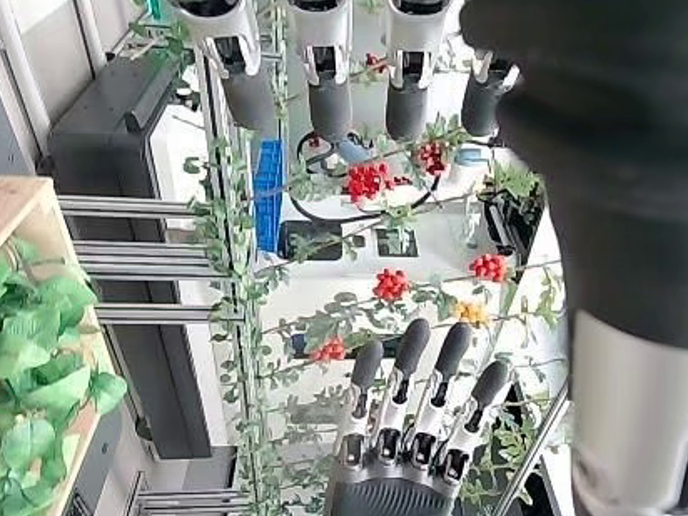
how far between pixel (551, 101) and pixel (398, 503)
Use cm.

28.1 cm

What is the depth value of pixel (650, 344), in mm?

Around 66 mm.

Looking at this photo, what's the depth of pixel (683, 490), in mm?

The camera is 75 mm from pixel (683, 490).

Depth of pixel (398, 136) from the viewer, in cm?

Estimated at 20.0 cm.

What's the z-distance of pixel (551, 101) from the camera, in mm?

That's 64 mm.

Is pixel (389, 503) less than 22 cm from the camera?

Nope

